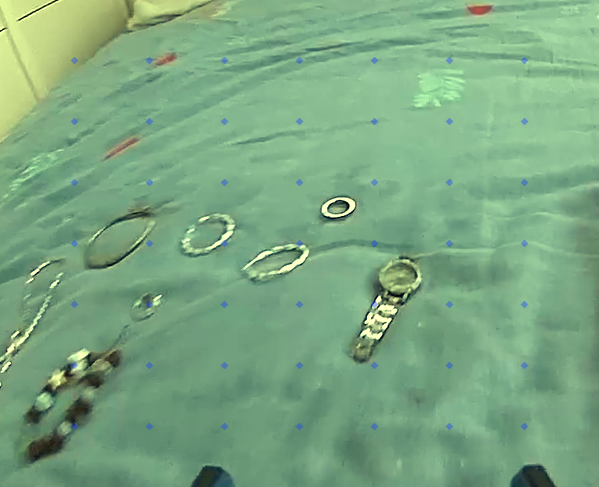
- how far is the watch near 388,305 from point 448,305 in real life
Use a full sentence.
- distance from point 448,305 to the watch near 388,305 is roughly 3.2 cm
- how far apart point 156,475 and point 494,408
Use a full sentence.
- Measured in 3D, the distance from point 156,475 to point 494,408 is 16.7 cm.
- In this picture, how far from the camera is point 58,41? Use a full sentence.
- The camera is separated from point 58,41 by 148.2 cm.
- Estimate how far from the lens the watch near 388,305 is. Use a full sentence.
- The scene depth at the watch near 388,305 is 25.8 cm.
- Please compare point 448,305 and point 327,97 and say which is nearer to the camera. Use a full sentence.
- Of point 448,305 and point 327,97, the one in front from the camera's view is point 448,305.
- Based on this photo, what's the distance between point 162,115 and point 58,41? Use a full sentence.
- The direct distance between point 162,115 and point 58,41 works out to 124.6 cm.
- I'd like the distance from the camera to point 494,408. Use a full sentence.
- The estimated depth of point 494,408 from the camera is 19.4 cm.
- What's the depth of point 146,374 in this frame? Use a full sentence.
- The estimated depth of point 146,374 from the camera is 27.4 cm.
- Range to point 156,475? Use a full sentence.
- The camera sees point 156,475 at a depth of 22.3 cm.
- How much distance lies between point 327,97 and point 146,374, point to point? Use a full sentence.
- The distance from point 327,97 to point 146,374 is 33.5 cm.
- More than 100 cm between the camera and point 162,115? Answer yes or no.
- No.
